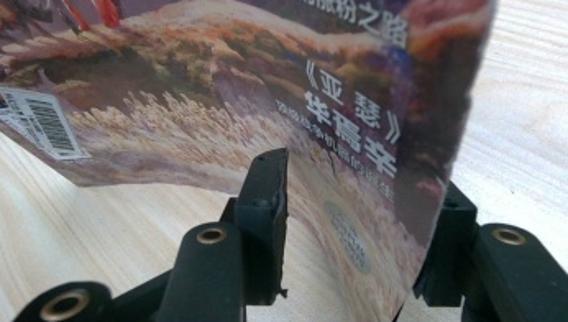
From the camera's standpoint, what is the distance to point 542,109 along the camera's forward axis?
0.156 meters

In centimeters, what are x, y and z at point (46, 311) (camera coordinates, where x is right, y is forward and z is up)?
(-3.6, 5.6, -2.3)

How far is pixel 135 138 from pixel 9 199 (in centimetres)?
10.7

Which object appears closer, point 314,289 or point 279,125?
point 279,125

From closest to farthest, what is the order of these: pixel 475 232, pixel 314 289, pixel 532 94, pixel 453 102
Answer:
pixel 453 102
pixel 475 232
pixel 314 289
pixel 532 94

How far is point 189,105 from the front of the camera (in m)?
0.127

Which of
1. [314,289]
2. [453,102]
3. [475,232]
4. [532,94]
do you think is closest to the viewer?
[453,102]

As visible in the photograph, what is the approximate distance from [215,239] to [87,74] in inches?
3.68

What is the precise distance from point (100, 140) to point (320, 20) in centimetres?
13.4

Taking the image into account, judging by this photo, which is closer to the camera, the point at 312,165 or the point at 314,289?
the point at 312,165

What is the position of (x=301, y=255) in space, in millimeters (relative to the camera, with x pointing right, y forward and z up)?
(7, 145, -38)

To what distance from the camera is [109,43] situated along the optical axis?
0.115 metres

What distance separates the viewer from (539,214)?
0.430ft

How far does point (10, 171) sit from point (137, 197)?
0.093 m

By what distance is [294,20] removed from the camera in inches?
2.38

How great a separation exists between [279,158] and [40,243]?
153 mm

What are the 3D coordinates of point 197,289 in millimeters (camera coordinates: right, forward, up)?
(-13, 56, -20)

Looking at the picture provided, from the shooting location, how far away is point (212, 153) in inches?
5.39

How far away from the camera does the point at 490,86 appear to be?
17.1cm

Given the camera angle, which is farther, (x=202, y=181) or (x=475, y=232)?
(x=202, y=181)

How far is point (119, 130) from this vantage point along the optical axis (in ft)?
0.494

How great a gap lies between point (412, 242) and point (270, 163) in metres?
0.040

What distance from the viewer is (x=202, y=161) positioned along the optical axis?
0.493 feet
